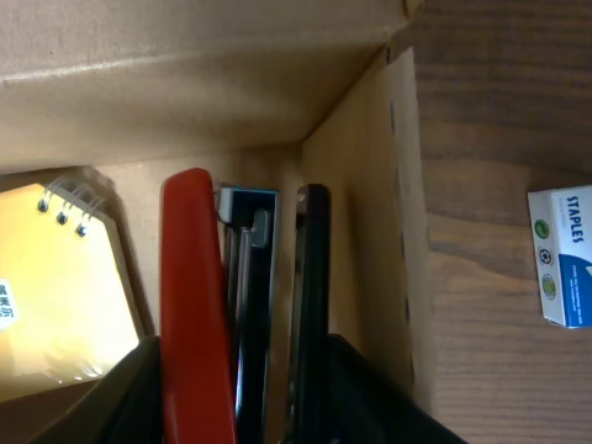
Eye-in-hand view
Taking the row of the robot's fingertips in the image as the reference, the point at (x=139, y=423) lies below it.
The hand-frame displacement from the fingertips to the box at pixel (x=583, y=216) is 12.6 centimetres to the right, 1.2 centimetres up and 6.2 centimetres forward.
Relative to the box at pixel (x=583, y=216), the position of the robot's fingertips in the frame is lower.
